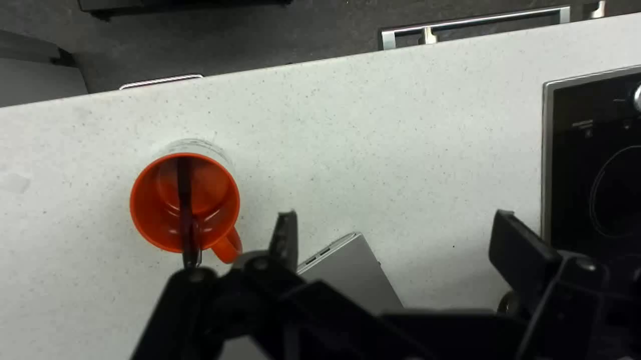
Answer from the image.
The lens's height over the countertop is 39.2cm.
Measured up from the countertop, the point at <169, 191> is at 2.2cm.
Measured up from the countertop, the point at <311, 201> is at 0.0cm.
